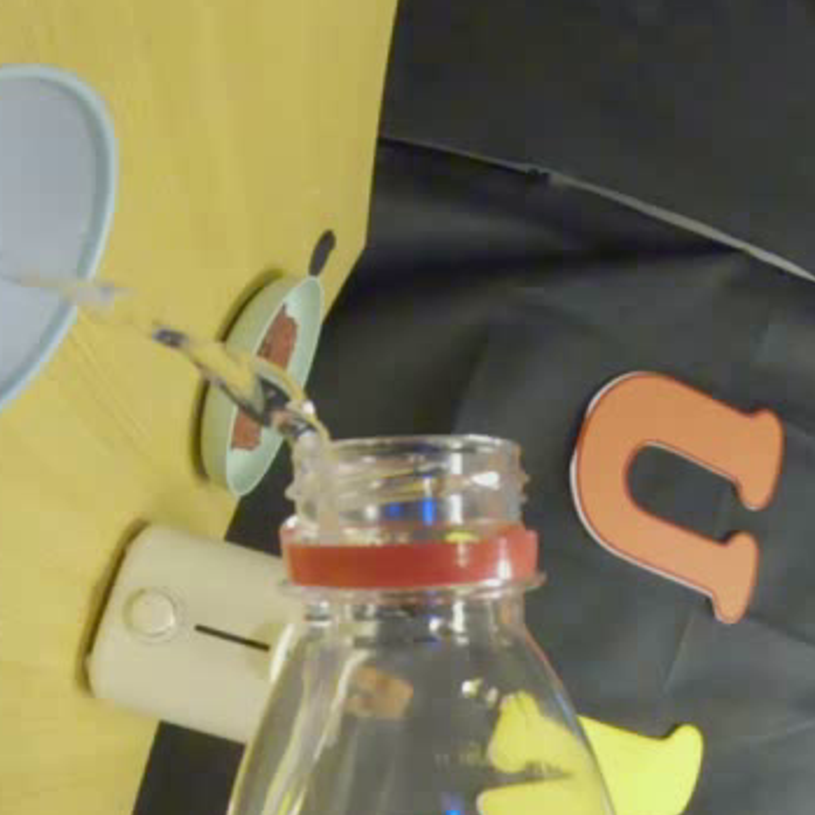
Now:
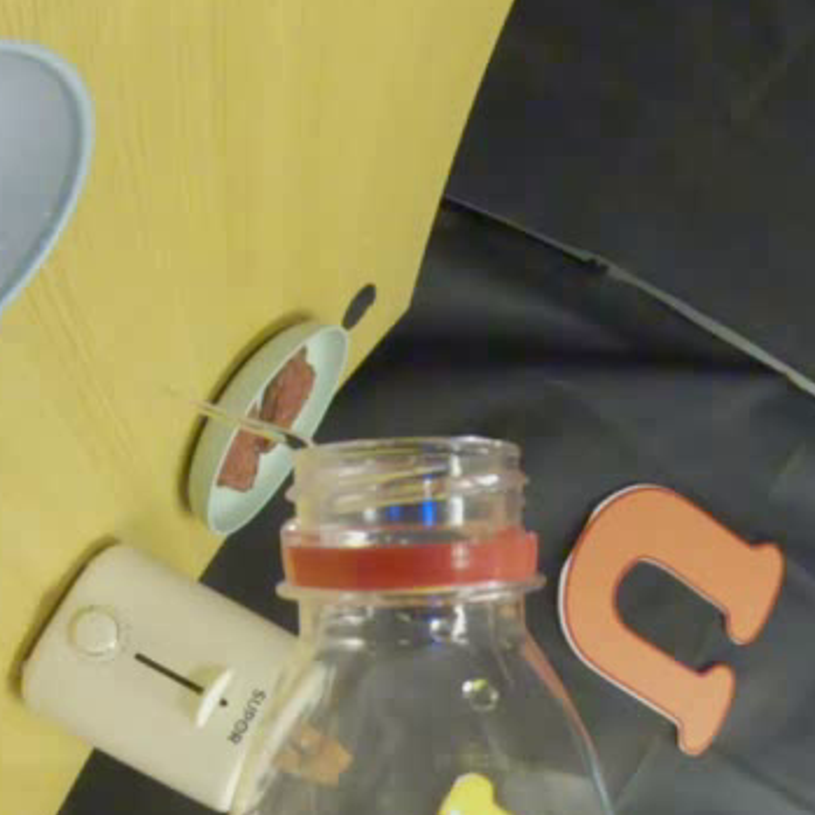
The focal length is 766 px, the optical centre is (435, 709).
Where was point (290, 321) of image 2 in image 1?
[264, 280]
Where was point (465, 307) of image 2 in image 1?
[422, 233]
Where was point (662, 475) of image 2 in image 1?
[647, 361]
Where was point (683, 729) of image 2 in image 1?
[715, 599]
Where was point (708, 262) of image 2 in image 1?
[643, 152]
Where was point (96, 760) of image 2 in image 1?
[168, 734]
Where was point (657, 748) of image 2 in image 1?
[694, 621]
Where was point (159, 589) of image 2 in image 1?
[200, 559]
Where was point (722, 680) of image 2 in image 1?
[744, 547]
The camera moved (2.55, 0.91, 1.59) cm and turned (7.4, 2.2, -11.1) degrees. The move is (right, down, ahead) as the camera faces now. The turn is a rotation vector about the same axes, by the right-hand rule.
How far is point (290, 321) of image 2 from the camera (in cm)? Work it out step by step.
In image 1: (264, 280)
Lens distortion: too large to triangulate
Depth ≈ 47.8 cm
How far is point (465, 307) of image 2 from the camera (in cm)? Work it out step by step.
In image 1: (422, 233)
Lens distortion: too large to triangulate
Depth ≈ 83.9 cm
